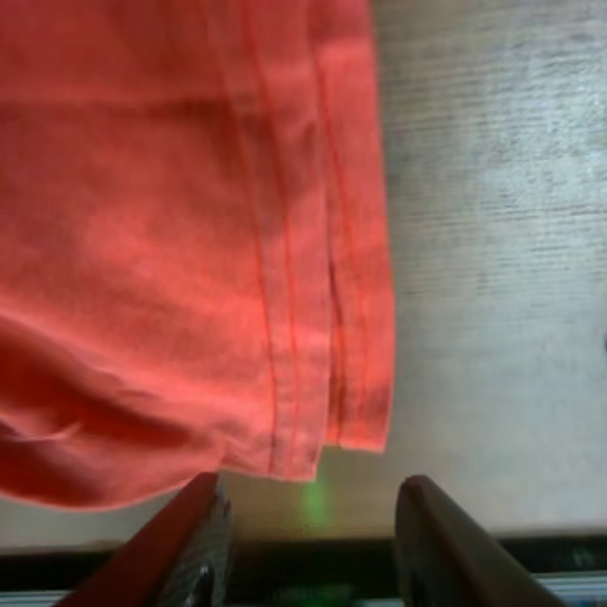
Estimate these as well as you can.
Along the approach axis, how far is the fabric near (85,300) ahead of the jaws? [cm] around 4 centimeters
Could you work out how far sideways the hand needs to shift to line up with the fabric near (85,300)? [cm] left 5 centimeters
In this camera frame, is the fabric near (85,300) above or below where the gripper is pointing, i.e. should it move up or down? up
